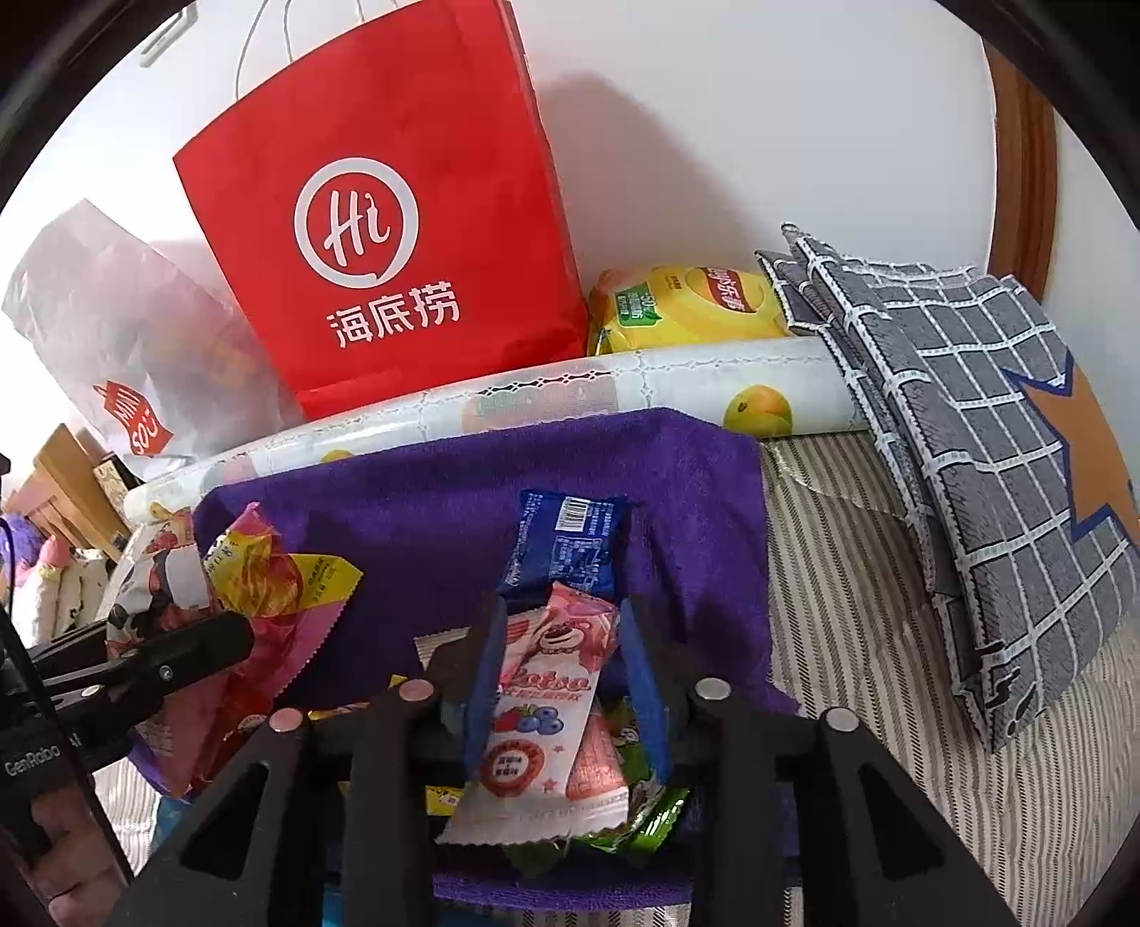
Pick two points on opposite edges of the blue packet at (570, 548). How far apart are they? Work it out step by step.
Physical size ≈ 4.4 cm
Endpoints: (515, 543), (613, 553)
Size in the image = sqrt((613 - 515)^2 + (553 - 543)^2) = 99 px
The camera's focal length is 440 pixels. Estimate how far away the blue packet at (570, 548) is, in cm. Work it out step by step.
Distance from the camera = focal length * physical size / size in the image = 440 * 4.4 / 99 = 19.6 cm
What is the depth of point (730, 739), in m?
0.062
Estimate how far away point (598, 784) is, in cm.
7.8
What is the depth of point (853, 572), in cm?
17.6
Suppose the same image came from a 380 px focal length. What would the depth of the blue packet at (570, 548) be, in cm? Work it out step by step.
Distance from the camera = focal length * physical size / size in the image = 380 * 4.4 / 99 = 16.9 cm
